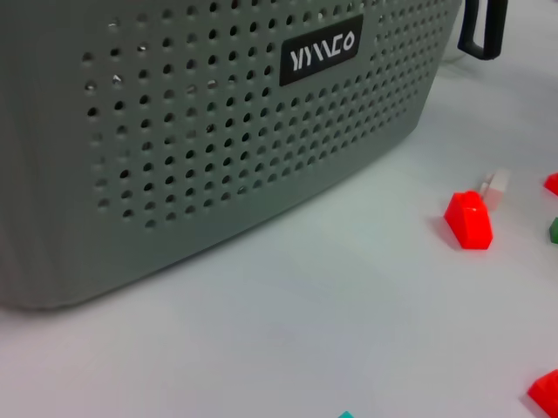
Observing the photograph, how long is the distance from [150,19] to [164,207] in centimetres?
8.4

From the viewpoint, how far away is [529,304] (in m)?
0.287

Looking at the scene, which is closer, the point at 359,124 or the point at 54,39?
the point at 54,39

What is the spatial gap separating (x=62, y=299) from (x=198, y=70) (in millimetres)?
116

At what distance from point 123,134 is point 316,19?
0.104m

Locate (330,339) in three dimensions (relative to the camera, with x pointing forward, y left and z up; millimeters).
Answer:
(252, -27, -60)

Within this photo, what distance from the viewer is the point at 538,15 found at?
73.6 centimetres

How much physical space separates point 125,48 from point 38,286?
108 millimetres

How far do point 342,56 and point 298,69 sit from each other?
0.107 ft

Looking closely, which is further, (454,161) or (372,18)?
(454,161)

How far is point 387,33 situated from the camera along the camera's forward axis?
0.975 ft

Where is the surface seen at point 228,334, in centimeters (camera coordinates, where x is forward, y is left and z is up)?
(24.7, 2.1, -5.7)

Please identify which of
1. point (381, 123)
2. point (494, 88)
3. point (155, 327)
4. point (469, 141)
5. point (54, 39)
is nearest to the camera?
point (54, 39)

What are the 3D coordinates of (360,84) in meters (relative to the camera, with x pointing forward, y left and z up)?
(0.298, -0.049, 0.072)

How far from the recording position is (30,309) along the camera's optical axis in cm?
24.5

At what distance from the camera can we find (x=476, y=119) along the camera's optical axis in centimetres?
45.9

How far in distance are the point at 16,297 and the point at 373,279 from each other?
17.4cm

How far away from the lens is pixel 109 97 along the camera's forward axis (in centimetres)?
19.2

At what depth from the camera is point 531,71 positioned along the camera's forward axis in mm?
563

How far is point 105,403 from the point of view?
0.214 metres

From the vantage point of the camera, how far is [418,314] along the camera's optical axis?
27.1 centimetres

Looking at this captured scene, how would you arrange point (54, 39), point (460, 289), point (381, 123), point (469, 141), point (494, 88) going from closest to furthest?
1. point (54, 39)
2. point (460, 289)
3. point (381, 123)
4. point (469, 141)
5. point (494, 88)

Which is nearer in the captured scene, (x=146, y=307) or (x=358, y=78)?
(x=146, y=307)
